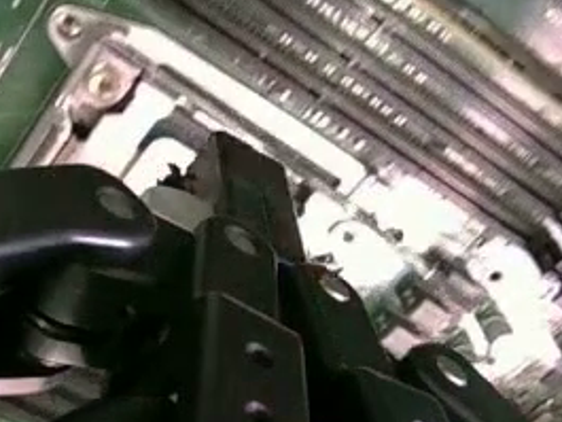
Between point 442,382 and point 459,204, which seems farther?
point 459,204

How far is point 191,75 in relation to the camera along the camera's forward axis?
0.184 meters

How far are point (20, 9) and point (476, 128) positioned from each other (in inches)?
4.14

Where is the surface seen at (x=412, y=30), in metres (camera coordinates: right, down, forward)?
(0.027, -0.038, 0.185)

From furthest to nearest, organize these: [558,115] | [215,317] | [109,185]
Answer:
[558,115], [109,185], [215,317]

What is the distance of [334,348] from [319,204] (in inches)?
3.76

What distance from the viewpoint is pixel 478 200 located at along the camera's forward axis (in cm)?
21.2

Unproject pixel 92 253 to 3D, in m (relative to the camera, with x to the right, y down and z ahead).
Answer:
(-0.023, 0.005, 0.103)

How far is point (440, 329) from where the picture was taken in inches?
9.02

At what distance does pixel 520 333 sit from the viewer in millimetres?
237

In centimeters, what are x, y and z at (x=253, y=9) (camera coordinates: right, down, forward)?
(-0.6, -4.2, 17.8)

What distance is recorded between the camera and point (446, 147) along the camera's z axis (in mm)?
202

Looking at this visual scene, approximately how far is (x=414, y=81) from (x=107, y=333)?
0.355 ft

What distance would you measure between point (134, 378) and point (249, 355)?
0.69 inches

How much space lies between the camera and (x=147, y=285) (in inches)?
4.24

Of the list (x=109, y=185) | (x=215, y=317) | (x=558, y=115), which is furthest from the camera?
(x=558, y=115)

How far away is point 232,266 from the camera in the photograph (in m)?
0.111

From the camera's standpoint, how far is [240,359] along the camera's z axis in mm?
89

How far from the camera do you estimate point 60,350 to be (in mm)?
104

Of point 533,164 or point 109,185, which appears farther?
point 533,164

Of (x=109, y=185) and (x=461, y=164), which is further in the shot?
(x=461, y=164)

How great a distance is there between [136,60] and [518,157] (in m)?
0.092

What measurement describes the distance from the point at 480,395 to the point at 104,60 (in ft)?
0.342
